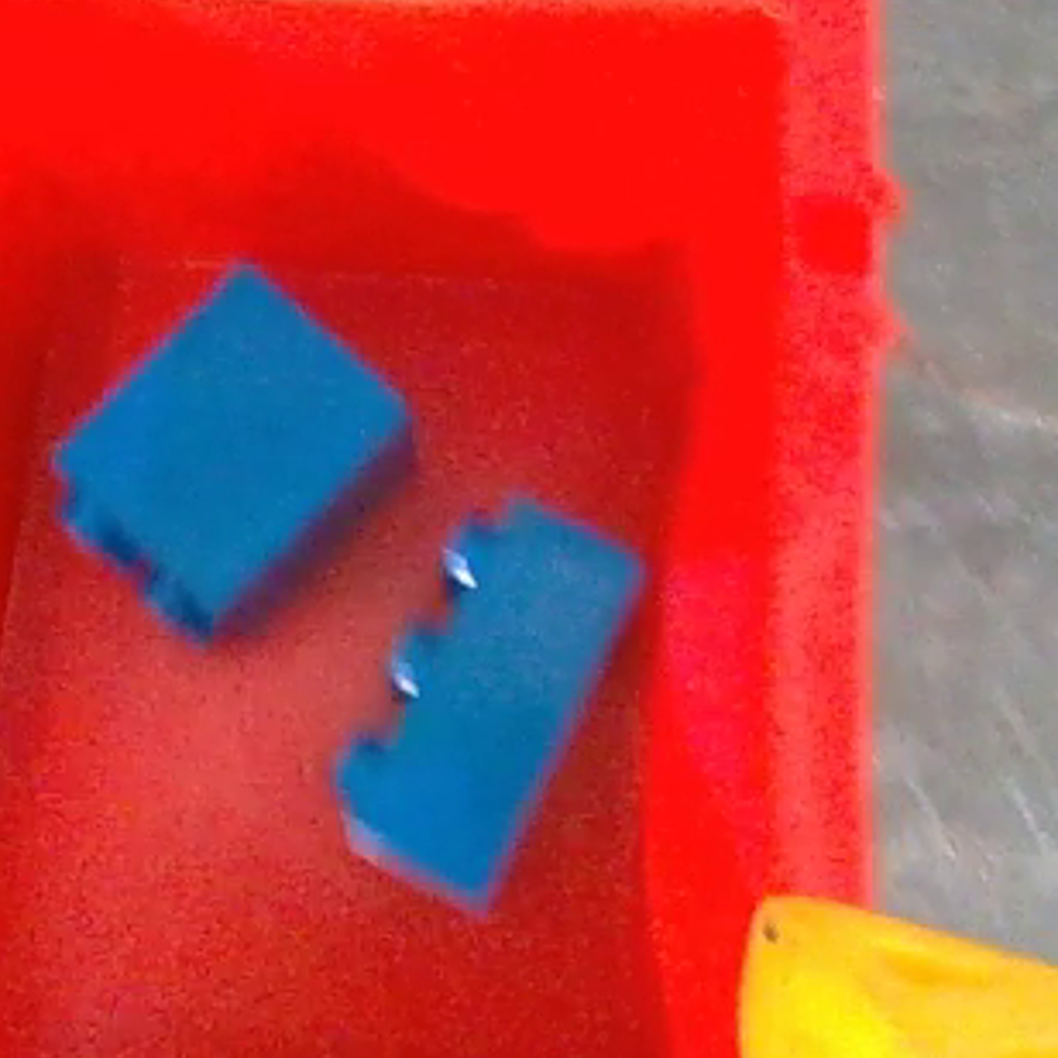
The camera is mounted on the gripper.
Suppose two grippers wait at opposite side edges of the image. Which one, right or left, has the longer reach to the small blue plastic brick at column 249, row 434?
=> right
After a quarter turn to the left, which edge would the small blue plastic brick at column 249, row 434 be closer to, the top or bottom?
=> bottom
